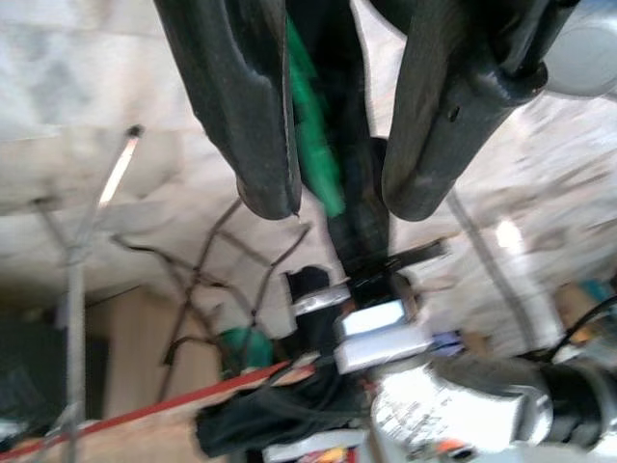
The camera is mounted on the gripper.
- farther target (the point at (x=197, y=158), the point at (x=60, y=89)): the point at (x=197, y=158)
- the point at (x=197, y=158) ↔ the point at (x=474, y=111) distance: 113.7cm
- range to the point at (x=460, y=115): 6.5cm
